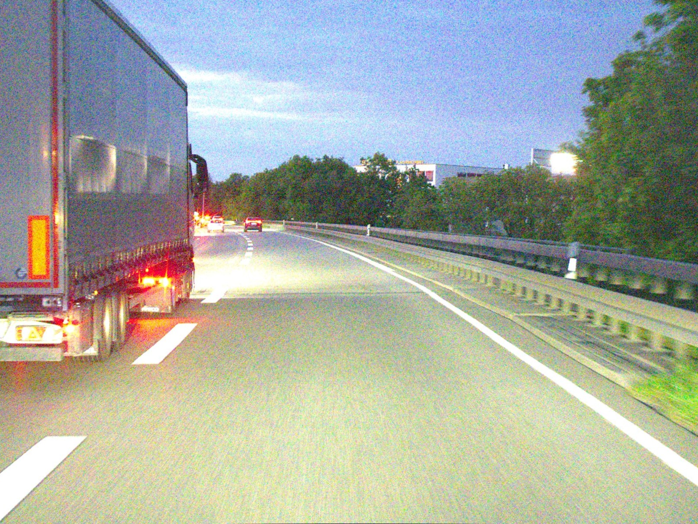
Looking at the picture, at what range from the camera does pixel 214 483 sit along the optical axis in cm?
892

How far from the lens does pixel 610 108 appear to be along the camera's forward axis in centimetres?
4177

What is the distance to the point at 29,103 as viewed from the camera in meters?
11.9

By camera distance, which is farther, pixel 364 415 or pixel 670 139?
pixel 670 139

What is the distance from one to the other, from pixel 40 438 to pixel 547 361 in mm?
7404

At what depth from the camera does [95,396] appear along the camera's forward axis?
1329 centimetres

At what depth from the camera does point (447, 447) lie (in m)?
10.4

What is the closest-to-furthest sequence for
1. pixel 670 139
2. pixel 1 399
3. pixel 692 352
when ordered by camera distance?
pixel 1 399 → pixel 692 352 → pixel 670 139

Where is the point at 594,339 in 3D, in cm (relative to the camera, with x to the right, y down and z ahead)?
(307, 97, 1870)

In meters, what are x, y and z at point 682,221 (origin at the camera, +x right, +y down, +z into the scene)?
(8.21, -0.99, 36.79)

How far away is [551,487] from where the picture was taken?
8.88 metres

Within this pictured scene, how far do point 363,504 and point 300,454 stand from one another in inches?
71.5

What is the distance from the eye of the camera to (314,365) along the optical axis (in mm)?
16116

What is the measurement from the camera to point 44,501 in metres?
8.34

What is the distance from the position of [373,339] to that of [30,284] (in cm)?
809

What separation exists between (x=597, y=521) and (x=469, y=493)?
3.28 ft

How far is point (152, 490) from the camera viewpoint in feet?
28.4

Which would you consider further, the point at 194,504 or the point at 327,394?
the point at 327,394

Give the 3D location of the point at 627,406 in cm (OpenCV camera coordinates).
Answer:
(238, 122, 1275)

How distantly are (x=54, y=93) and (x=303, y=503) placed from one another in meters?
5.25

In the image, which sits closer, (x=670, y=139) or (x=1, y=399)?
(x=1, y=399)

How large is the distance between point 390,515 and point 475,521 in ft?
1.55

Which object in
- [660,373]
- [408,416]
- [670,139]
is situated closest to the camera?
[408,416]
